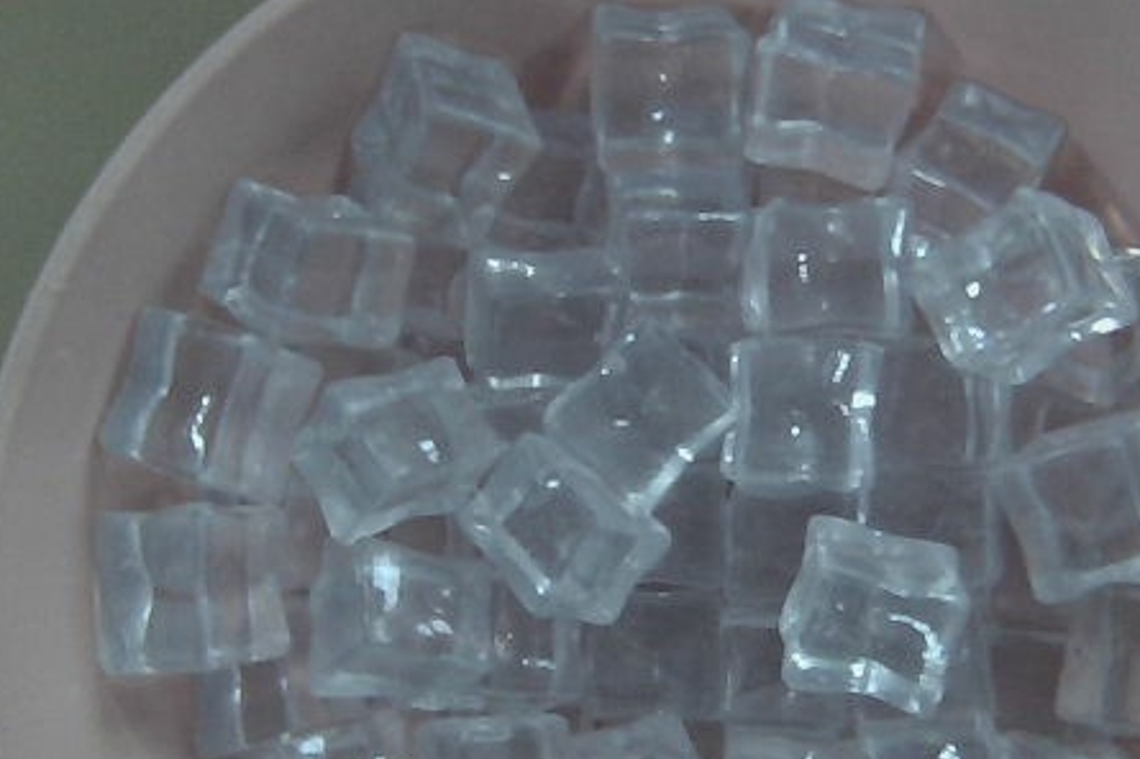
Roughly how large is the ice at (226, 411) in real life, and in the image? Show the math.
Real size ≈ 2.6 cm
Opposite edges: (123, 377), (296, 434)
Apparent size = √((296 − 123)² + (434 − 377)²) = 182 px
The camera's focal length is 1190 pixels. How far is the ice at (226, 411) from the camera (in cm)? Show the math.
Depth = focal length × real size ÷ apparent size = 1190 × 2.6 ÷ 182 = 17.0 cm
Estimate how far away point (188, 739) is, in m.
0.18
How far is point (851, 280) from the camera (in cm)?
18.9
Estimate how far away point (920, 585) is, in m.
0.19
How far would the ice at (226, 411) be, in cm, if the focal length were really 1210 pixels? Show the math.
Depth = focal length × real size ÷ apparent size = 1210 × 2.6 ÷ 182 = 17.3 cm
